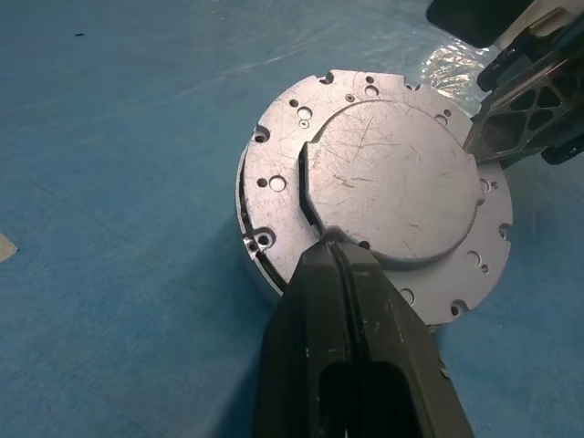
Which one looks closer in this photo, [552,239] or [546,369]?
[546,369]

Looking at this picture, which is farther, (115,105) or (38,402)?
(115,105)

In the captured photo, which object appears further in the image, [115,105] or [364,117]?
[115,105]

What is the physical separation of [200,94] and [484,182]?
0.588 feet

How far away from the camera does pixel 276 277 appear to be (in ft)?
0.334

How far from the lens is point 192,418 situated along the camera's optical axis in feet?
0.331

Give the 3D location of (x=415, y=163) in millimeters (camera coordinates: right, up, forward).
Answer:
(38, 19, 113)

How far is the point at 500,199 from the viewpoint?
0.402 feet

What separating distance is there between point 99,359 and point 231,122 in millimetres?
148

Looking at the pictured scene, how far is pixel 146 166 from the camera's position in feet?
0.563

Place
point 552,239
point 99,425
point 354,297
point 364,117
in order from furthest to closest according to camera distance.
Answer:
point 552,239 > point 364,117 > point 99,425 > point 354,297

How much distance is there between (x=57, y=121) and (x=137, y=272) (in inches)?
4.39

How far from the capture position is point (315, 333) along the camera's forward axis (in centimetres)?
6.1

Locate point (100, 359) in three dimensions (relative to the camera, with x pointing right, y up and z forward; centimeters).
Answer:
(-5.9, -4.2, 10.7)

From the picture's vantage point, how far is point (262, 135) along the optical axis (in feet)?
0.377

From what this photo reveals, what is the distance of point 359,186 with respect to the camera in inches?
4.17

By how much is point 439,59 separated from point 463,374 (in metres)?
0.352

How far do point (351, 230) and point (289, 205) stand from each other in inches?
0.76

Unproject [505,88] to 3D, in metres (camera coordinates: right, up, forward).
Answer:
(0.081, 0.052, 0.136)

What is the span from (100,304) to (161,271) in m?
0.023

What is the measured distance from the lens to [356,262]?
0.078 metres

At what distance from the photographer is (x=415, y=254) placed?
0.332 feet

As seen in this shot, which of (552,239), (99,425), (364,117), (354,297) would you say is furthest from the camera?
(552,239)
